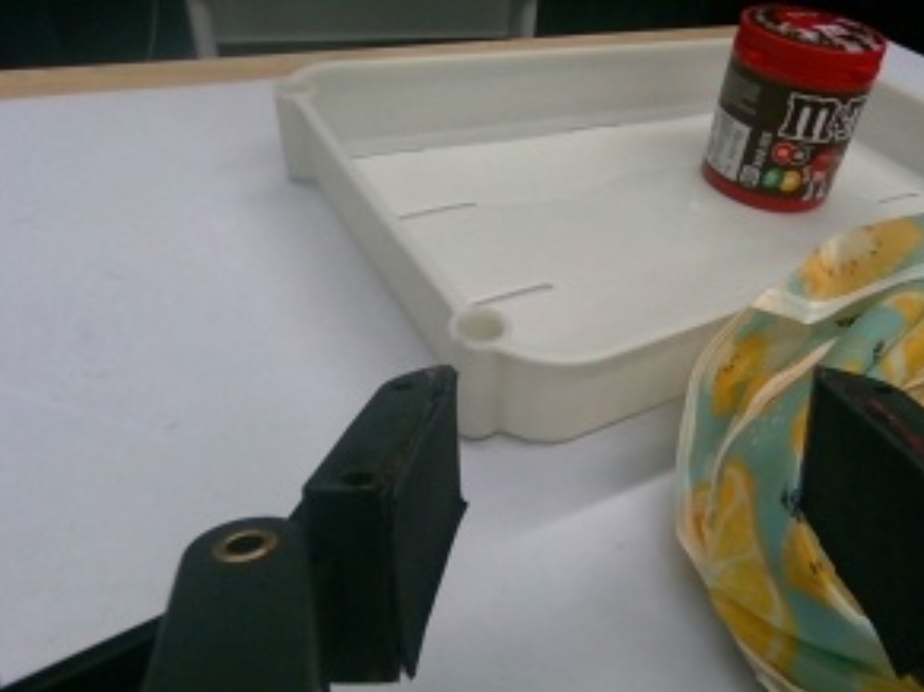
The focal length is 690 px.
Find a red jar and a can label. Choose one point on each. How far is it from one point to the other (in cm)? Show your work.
Red jar: at (804, 58), depth ≈ 28.4 cm
Can label: at (782, 128), depth ≈ 30.3 cm
Gap in the image plane ≈ 2.2 cm
Depth gap = 30.3 - 28.4 = 1.9 cm
Straight-line distance = √(gap in the image plane² + depth gap²) = √(2.2² + 1.9²) = 2.9 cm
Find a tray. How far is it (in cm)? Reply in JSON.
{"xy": [503, 166], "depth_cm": 32.7}
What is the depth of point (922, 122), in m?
0.376
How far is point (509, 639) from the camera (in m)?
0.160
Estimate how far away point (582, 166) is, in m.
0.338
